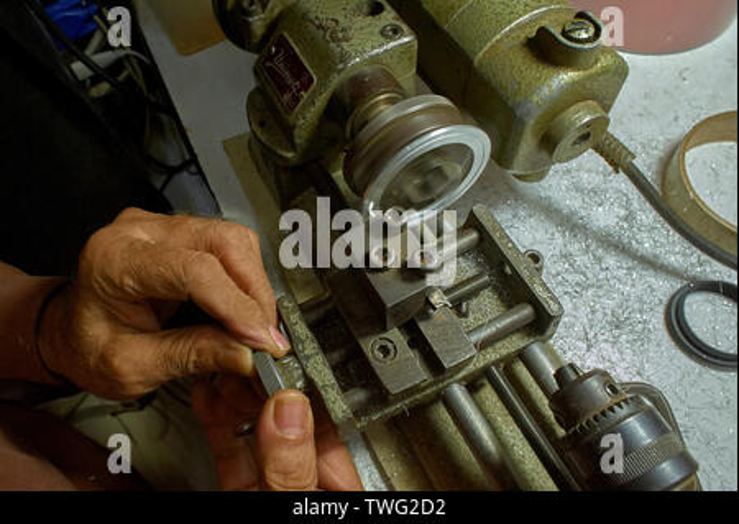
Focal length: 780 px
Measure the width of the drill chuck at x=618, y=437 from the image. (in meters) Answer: That'd be about 0.034 m.
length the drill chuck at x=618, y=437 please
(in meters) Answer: My estimate is 0.055 m.
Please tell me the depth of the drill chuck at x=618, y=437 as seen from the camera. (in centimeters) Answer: 24.5 cm.
